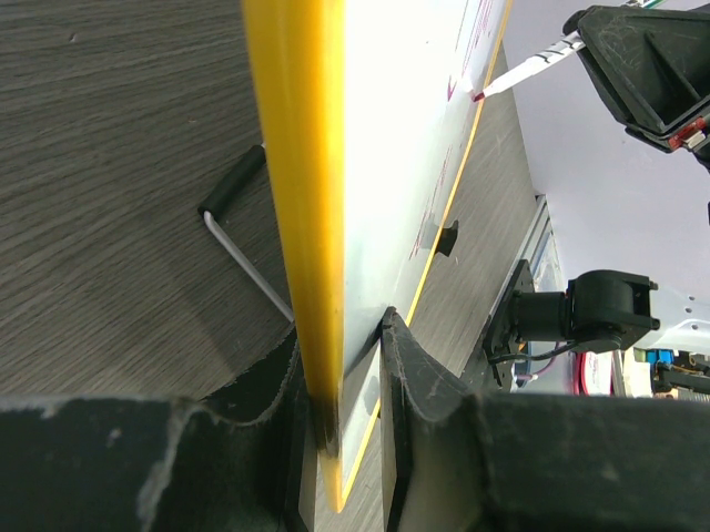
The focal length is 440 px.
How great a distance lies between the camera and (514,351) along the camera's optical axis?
535 millimetres

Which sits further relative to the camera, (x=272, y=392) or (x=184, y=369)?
(x=184, y=369)

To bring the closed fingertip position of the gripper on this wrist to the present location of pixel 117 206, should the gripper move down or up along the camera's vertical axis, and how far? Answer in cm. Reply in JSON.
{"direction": "up", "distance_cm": 4.3}

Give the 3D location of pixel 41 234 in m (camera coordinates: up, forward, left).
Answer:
(0.012, 0.152, 0.111)

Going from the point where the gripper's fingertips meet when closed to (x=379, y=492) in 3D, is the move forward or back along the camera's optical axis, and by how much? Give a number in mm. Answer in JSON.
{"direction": "back", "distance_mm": 72}

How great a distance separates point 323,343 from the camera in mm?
82

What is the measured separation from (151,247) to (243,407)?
0.136 m

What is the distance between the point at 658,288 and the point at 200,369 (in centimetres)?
47.6

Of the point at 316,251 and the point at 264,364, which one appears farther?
the point at 264,364

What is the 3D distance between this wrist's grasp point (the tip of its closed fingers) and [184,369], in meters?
0.090

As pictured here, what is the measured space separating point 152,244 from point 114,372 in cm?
5.4

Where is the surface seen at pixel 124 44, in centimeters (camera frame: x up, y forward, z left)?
(9.3, 18.0, 9.6)

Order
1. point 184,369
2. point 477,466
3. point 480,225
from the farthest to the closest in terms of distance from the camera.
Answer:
1. point 480,225
2. point 184,369
3. point 477,466

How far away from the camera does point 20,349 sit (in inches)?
5.71

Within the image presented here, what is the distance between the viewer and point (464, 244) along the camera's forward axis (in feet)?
1.511

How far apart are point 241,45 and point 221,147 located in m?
0.060

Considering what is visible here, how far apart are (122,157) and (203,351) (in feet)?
0.298

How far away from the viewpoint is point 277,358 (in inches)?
3.87

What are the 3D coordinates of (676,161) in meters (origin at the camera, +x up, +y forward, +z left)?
(0.148, 0.592, -0.440)

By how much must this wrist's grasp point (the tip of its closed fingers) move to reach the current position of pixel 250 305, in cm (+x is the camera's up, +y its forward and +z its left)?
(-0.1, 7.6, 5.1)

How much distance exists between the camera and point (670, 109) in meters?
0.250

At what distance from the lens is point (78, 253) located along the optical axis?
0.161 meters

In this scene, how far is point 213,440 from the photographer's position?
0.035 m

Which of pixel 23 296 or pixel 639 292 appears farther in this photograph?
pixel 639 292

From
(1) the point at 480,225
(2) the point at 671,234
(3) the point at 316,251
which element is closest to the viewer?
(3) the point at 316,251

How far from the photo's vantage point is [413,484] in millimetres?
60

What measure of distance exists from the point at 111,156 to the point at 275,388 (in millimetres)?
141
